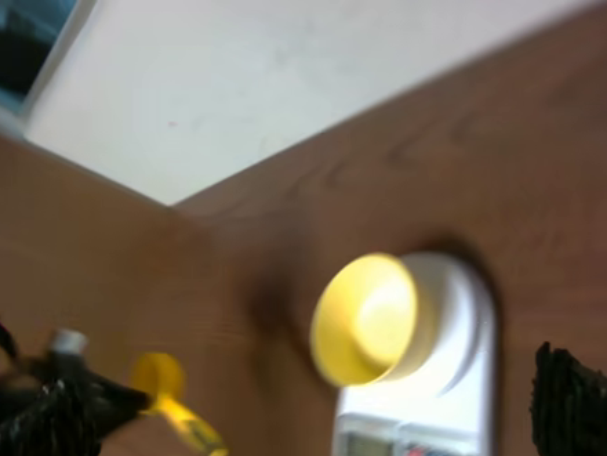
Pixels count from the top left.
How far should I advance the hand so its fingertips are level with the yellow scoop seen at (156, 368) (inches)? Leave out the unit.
12.7
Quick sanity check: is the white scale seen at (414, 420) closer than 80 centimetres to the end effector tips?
yes
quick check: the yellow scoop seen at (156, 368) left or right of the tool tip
left
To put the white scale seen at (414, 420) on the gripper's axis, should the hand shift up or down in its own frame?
down
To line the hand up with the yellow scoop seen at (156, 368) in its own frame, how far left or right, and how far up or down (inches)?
left: 6.1 / down: 10.1
